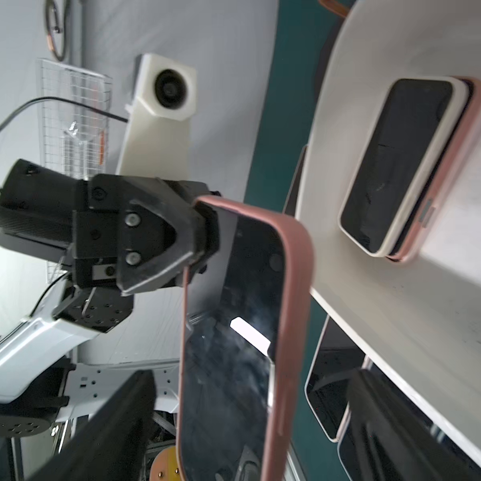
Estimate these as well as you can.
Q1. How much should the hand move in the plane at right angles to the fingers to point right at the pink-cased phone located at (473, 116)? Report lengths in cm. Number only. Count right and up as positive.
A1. 17.1, 7.2

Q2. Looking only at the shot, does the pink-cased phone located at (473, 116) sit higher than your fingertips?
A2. yes

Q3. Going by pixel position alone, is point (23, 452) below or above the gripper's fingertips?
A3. below

